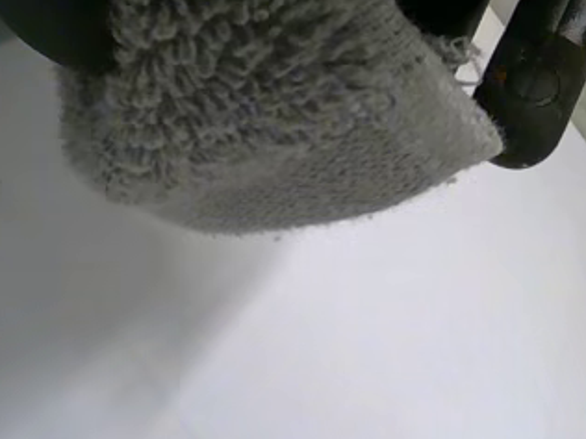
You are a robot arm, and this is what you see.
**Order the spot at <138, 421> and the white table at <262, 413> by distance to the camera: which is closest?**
spot at <138, 421>

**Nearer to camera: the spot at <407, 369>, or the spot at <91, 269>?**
spot at <91, 269>

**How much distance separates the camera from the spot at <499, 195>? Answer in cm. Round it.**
44

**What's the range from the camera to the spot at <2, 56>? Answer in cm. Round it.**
21

